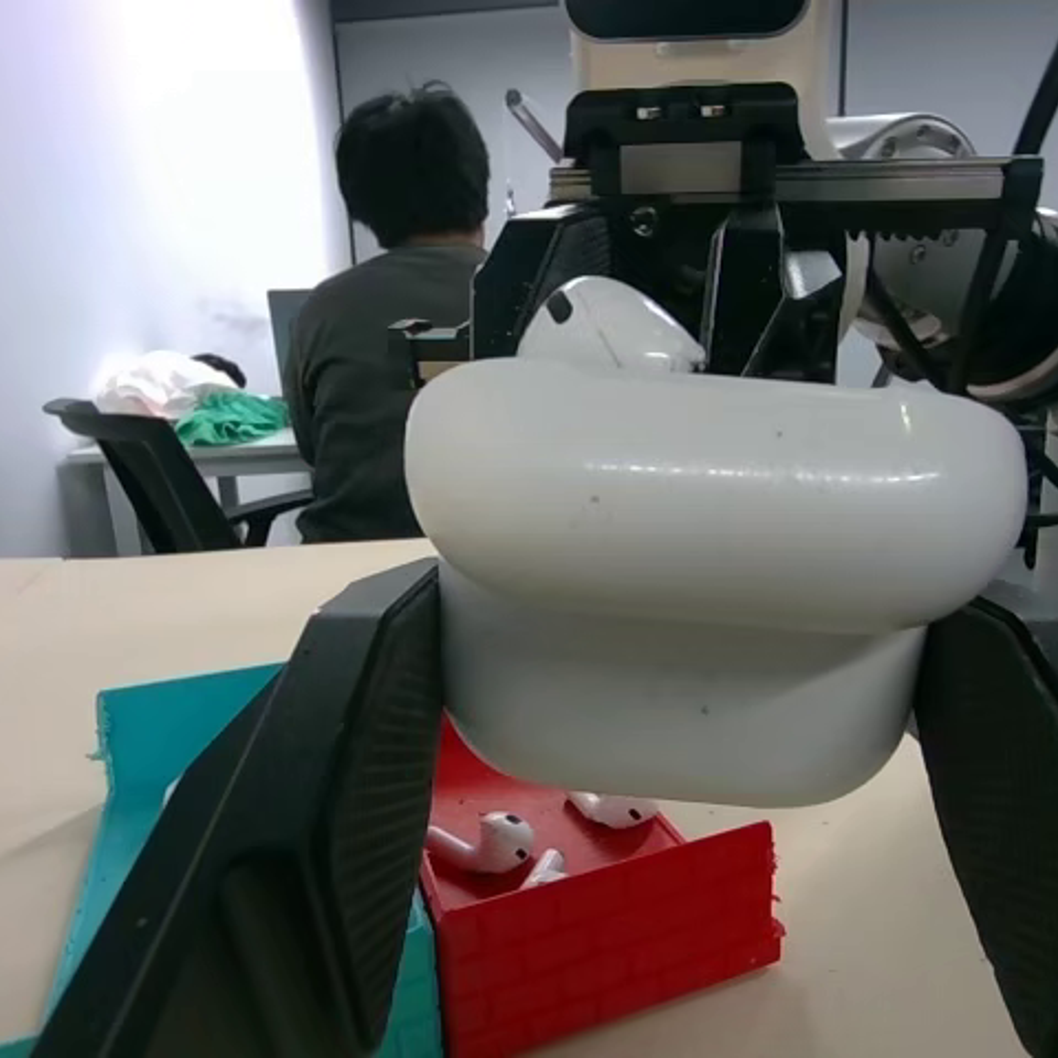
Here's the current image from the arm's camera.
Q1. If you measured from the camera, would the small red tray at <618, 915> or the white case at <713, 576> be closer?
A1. The nearer one is the white case.

